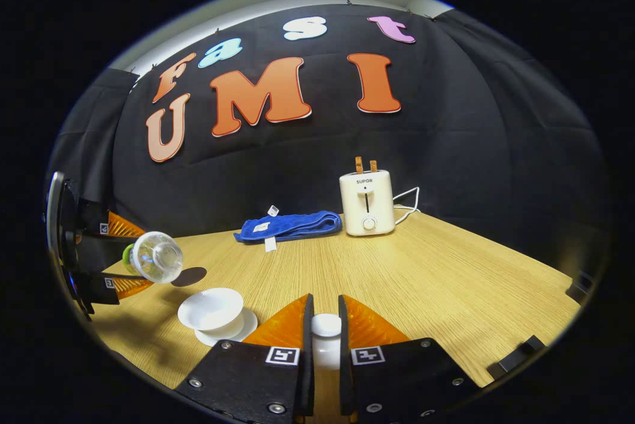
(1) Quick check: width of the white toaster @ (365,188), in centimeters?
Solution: I'd put it at 12.3 cm.
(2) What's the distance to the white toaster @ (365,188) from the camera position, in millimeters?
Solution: Roughly 437 mm from the viewpoint.
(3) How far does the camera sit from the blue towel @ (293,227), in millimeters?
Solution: 548 mm.
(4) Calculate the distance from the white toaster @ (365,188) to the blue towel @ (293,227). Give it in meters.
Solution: My estimate is 0.240 m.
